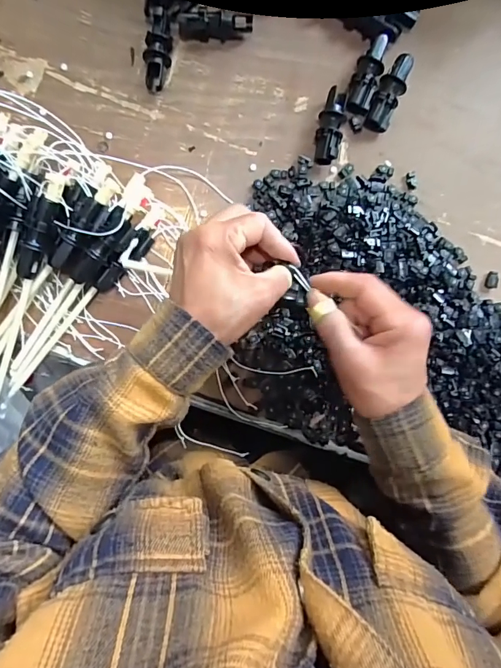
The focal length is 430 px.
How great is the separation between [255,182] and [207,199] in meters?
0.047

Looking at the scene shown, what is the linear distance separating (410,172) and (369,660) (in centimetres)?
37.6

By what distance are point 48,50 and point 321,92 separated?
0.845 ft

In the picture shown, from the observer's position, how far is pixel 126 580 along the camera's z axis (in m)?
0.190

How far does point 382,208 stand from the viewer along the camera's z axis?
1.272ft

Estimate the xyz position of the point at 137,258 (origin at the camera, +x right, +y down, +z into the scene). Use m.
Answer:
(-0.101, -0.068, 0.382)

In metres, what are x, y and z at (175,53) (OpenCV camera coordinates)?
(-0.071, -0.263, 0.401)

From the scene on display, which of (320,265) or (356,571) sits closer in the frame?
(356,571)

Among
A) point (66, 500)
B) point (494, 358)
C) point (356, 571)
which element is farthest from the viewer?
point (494, 358)

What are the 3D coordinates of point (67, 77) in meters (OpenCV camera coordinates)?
(-0.170, -0.240, 0.398)

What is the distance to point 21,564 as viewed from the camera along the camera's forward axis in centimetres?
23.7

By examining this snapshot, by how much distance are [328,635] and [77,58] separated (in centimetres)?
48.3

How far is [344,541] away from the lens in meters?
0.241

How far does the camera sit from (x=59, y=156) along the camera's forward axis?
363 mm

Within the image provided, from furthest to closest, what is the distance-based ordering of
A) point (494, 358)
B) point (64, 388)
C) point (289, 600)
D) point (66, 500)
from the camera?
point (494, 358)
point (64, 388)
point (66, 500)
point (289, 600)

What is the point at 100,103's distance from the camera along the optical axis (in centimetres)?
39.9

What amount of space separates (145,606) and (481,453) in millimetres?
245

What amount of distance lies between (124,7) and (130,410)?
15.04 inches

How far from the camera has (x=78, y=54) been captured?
400 mm

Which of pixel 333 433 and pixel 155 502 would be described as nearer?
pixel 155 502

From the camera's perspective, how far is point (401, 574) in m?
0.223

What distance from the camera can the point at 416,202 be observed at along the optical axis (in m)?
0.394

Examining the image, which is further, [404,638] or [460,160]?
[460,160]
